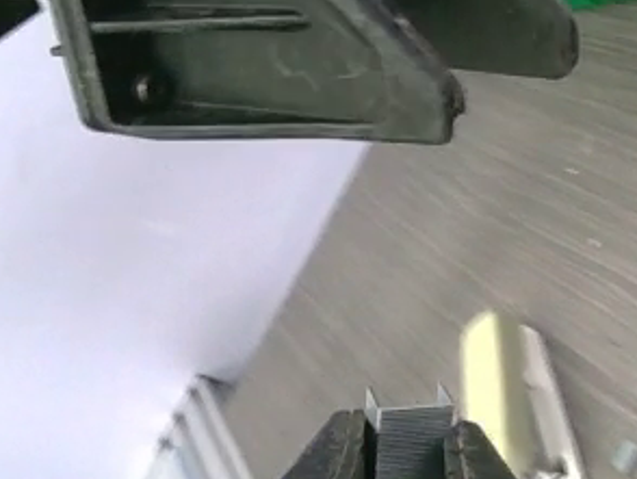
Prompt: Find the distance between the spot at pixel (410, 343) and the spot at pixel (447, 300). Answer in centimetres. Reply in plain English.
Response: 4.0 centimeters

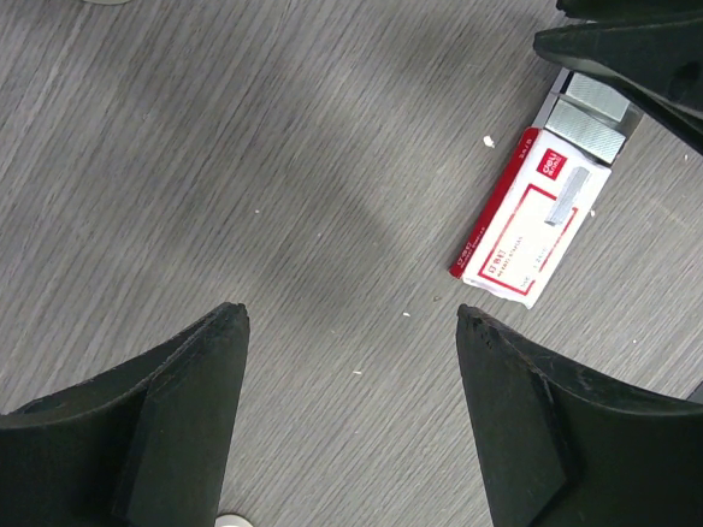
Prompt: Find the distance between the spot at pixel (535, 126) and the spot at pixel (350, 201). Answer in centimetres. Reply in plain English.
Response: 8.0 centimeters

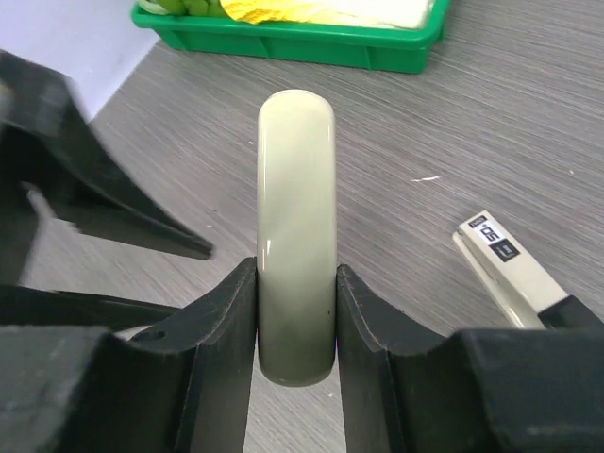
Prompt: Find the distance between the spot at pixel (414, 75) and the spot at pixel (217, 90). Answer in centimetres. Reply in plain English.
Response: 23.0 centimeters

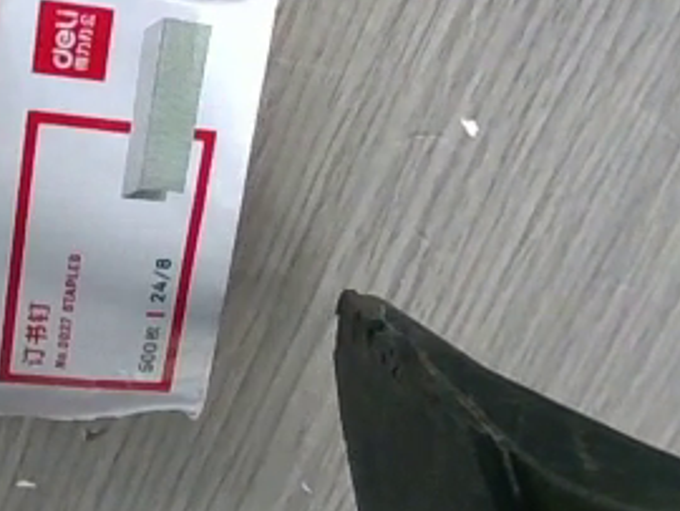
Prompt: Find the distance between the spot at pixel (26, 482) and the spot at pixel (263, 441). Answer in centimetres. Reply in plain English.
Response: 4.1 centimeters

